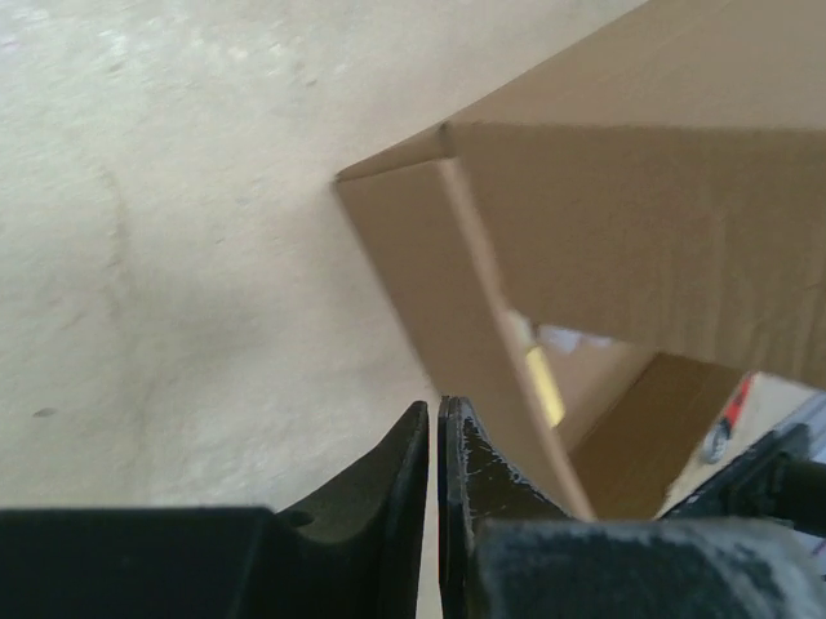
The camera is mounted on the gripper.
(1) State whether the box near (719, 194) appears left or right of the gripper.
Solution: right
